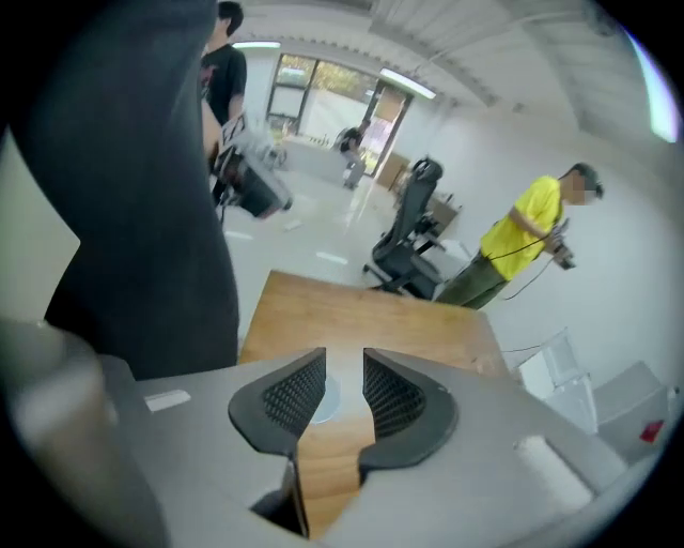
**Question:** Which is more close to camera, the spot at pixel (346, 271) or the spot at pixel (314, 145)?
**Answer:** spot at pixel (346, 271)

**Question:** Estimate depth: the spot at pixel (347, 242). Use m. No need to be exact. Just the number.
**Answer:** 2.0

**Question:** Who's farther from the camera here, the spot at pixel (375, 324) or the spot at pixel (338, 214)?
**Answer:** spot at pixel (338, 214)

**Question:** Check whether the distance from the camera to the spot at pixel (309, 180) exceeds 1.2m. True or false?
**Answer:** true

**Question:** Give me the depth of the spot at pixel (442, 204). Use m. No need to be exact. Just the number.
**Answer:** 2.3

